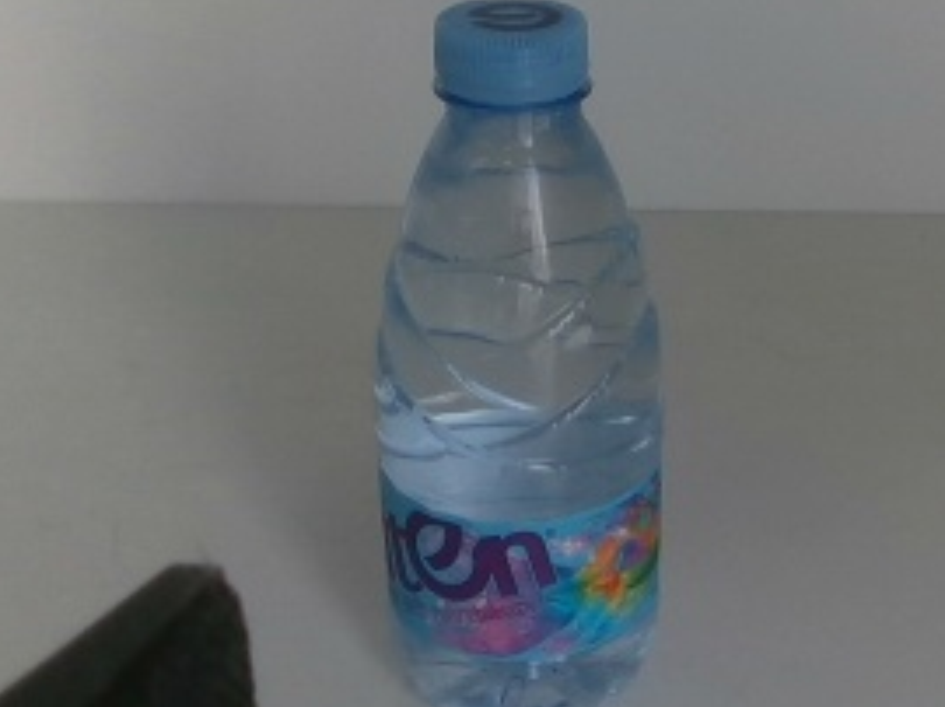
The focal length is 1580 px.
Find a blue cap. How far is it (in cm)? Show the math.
Pixel: (509, 40)
Edge pixels: (435, 52), (586, 52)
Apparent span = 586 − 435 = 151 px
Actual span ≈ 3.1 cm
Depth = focal length × actual span / apparent span = 1580 × 3.1 / 151 = 32.4 cm
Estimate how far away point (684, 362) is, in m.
0.542
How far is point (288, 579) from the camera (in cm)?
42.8
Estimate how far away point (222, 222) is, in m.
0.641
